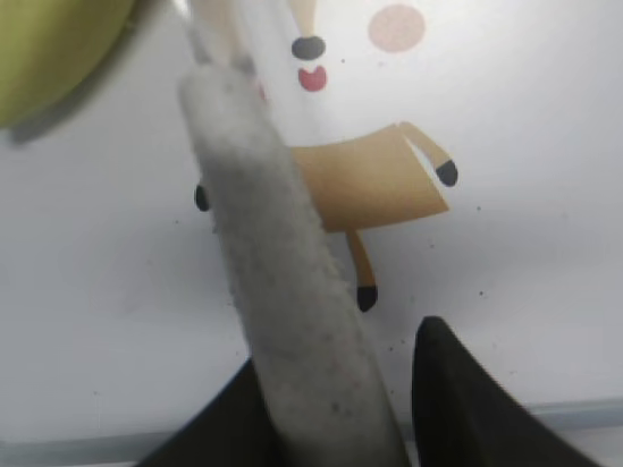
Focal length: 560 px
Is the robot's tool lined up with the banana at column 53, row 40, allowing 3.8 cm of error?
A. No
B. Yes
A. No
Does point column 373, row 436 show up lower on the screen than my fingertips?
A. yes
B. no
A. yes
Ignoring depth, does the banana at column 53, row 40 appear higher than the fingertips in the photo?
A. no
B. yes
B. yes
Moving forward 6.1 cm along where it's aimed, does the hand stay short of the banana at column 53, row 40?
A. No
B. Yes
A. No
